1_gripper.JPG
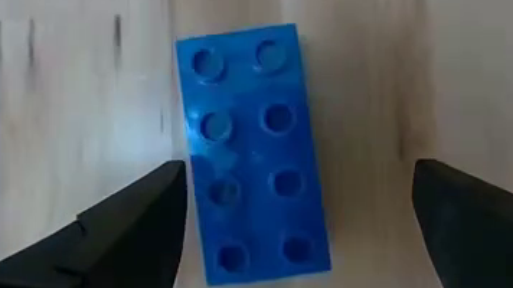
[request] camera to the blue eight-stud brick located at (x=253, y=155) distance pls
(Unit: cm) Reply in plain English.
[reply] The camera is 11.6 cm from the blue eight-stud brick located at (x=253, y=155).
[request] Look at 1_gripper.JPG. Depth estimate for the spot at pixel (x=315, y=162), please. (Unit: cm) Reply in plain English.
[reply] Approximately 11.6 cm.
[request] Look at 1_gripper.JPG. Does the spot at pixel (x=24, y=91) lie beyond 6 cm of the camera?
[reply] yes
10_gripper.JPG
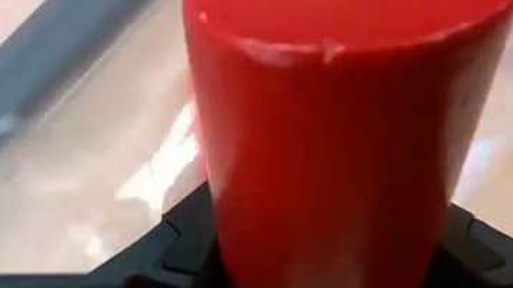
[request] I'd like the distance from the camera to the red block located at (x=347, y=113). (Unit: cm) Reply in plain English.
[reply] The depth is 4.4 cm.
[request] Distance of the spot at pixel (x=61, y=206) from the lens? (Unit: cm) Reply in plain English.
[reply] It's about 18.0 cm away.
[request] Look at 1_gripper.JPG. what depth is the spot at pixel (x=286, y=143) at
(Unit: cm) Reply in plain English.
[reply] The camera is 11.6 cm from the spot at pixel (x=286, y=143).
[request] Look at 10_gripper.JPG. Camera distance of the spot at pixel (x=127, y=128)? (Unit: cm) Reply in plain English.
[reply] Approximately 18.5 cm.
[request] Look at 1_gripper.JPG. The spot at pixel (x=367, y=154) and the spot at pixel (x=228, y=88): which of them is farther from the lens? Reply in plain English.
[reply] The spot at pixel (x=367, y=154) is the more distant one.
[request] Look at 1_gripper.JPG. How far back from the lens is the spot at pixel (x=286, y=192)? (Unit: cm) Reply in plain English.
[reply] Maybe 11.6 cm.
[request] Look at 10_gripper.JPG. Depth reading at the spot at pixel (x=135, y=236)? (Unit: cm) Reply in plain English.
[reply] I'd say 18.2 cm.
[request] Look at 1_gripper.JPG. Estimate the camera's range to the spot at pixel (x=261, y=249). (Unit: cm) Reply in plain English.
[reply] 11.6 cm, roughly.
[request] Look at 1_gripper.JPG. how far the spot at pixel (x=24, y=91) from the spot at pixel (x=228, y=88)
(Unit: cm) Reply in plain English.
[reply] About 6.8 cm.
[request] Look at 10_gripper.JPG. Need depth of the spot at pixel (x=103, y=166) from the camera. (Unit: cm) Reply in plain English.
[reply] Somewhere near 18.3 cm.
